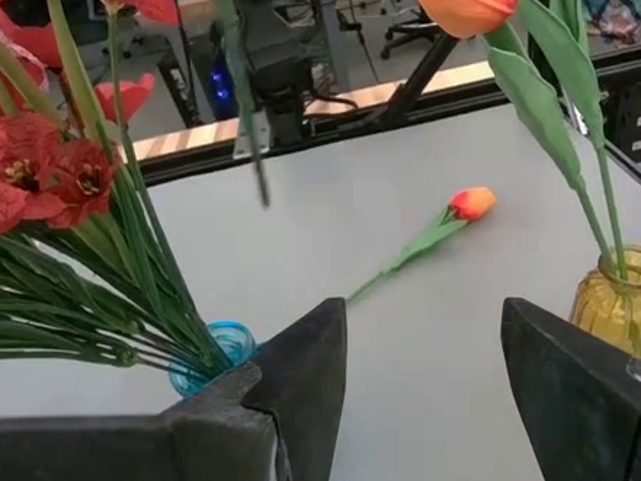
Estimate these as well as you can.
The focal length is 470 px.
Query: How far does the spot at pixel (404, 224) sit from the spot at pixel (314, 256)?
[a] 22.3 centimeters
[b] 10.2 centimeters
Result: b
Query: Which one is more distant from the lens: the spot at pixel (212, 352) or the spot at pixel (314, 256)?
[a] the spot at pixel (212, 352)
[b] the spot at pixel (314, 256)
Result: b
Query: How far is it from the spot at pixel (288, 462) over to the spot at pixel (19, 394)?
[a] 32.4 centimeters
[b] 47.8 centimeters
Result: b
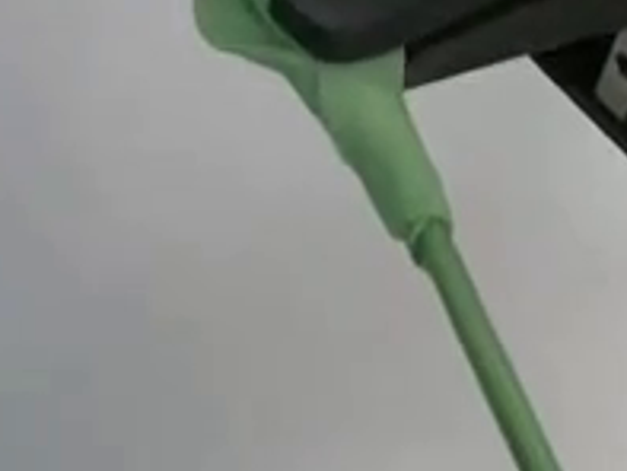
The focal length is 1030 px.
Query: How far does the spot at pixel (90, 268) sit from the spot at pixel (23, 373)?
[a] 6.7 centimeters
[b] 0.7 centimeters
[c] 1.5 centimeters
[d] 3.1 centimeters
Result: d
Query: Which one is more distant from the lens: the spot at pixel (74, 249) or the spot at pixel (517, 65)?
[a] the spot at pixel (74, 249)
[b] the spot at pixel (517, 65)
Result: b
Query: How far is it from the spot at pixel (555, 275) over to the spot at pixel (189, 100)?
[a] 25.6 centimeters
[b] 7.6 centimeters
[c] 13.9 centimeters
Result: c
